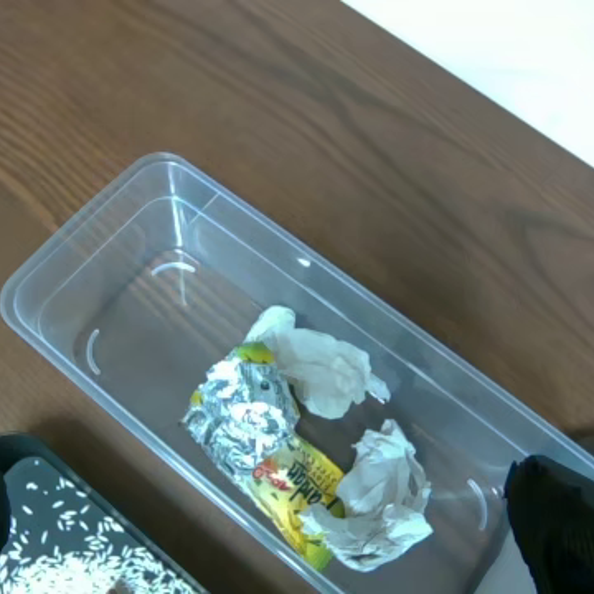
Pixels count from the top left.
The crinkled foil wrapper lies ahead of the gripper tips, along the gripper axis, by 18.1 cm.
Compared with the fingertips, the crinkled foil wrapper sits off to the side by 0.7 cm left.
